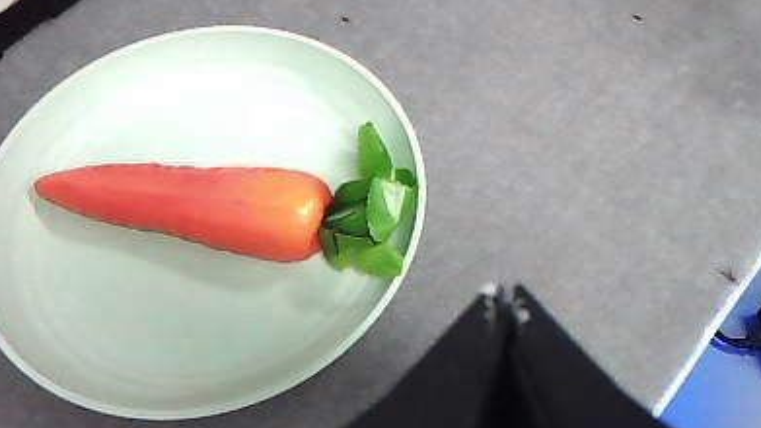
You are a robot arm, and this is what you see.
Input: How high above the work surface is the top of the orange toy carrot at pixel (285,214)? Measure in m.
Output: 0.039 m
